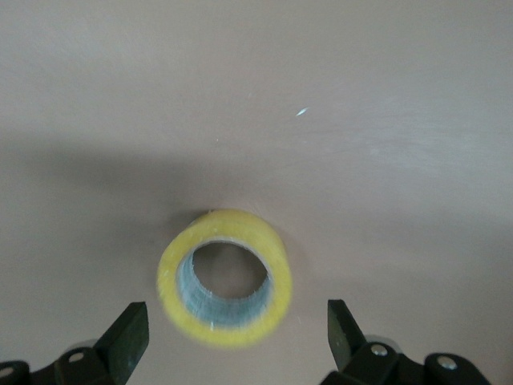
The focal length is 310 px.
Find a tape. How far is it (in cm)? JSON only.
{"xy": [223, 322], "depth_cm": 24.2}
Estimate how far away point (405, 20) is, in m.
0.245
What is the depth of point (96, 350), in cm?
11.2
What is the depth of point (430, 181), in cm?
26.2
